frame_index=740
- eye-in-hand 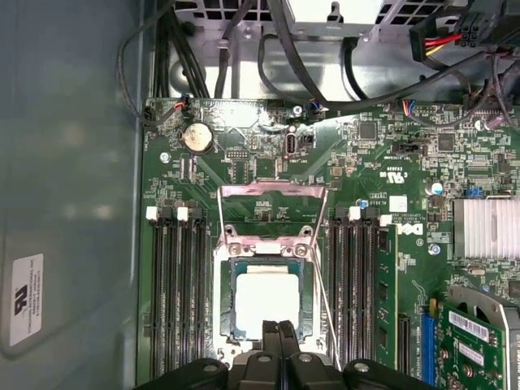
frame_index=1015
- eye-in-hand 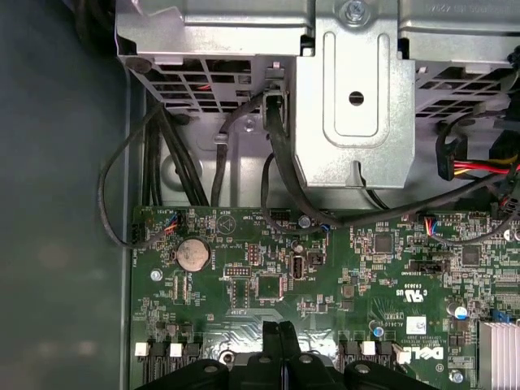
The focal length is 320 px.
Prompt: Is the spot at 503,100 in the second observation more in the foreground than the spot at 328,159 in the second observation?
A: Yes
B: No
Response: B: No

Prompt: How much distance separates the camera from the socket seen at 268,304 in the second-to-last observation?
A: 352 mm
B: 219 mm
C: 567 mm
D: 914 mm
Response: B: 219 mm

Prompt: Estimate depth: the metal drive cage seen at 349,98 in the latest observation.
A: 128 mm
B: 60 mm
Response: A: 128 mm

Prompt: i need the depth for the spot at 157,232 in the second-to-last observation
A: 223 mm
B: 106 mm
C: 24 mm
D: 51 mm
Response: A: 223 mm

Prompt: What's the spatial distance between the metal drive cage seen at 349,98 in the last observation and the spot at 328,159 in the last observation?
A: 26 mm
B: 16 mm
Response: A: 26 mm

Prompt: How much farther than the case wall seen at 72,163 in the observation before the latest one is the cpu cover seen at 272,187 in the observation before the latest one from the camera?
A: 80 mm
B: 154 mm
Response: A: 80 mm

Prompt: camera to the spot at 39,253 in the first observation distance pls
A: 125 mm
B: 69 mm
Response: A: 125 mm

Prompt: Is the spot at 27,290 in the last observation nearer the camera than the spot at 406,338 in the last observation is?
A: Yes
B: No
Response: A: Yes

